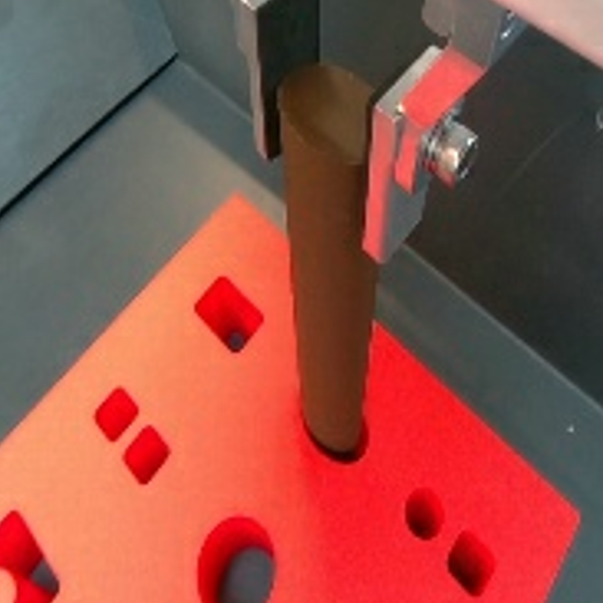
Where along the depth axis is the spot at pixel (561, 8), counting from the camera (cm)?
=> 6.5 cm
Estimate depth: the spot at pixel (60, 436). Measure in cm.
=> 26.0 cm
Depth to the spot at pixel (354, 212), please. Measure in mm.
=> 140 mm
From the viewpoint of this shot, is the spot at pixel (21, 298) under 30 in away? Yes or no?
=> yes
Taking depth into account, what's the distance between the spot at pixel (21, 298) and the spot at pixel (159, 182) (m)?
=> 0.114 m
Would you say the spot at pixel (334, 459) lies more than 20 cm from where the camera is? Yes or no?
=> yes
